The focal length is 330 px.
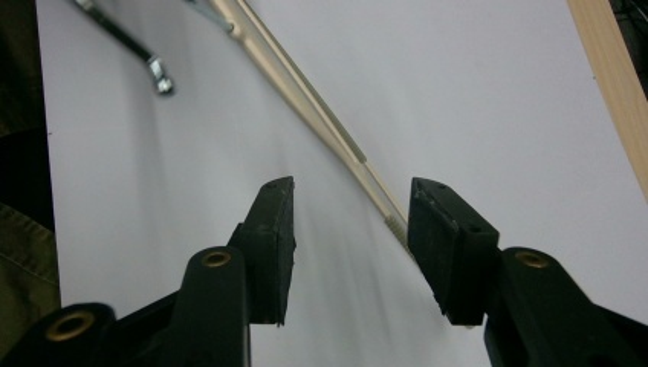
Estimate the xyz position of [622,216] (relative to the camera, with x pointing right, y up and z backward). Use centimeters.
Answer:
(28.8, -3.2, -31.8)

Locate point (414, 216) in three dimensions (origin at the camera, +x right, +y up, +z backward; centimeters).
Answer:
(2.7, -1.0, -9.9)

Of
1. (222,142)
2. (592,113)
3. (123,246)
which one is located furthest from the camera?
(592,113)

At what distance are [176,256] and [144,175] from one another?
0.059m

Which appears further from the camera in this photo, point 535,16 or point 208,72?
point 535,16

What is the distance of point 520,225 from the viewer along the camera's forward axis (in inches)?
11.34

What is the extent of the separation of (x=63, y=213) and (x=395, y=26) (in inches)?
11.68

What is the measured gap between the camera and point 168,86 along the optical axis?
24.1 cm

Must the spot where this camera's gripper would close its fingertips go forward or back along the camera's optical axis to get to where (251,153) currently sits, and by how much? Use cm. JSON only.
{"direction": "forward", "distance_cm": 13.3}

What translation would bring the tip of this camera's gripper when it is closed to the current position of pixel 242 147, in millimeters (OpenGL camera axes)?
(-68, 33, -132)

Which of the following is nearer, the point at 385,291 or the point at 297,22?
the point at 385,291

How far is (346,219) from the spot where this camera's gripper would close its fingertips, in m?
0.141

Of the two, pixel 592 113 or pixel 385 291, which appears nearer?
pixel 385 291

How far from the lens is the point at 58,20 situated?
0.233 meters

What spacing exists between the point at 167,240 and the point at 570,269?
0.331 metres

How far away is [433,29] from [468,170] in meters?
0.138

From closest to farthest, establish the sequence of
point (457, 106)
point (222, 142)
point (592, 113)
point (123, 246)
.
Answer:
1. point (123, 246)
2. point (222, 142)
3. point (457, 106)
4. point (592, 113)

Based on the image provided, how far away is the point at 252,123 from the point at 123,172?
3.71 inches

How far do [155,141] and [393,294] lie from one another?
0.669 ft

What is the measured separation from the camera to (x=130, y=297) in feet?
0.677

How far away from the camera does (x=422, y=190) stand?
0.313ft

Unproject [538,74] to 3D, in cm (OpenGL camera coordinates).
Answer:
(21.8, 11.0, -33.3)

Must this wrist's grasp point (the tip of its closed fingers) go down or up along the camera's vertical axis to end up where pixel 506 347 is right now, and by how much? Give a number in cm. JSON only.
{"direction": "down", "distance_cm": 2.6}

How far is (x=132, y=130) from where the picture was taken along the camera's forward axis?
229mm

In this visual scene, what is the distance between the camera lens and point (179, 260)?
21.7 cm

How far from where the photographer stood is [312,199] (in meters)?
0.248

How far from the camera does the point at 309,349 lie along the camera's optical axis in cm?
22.5
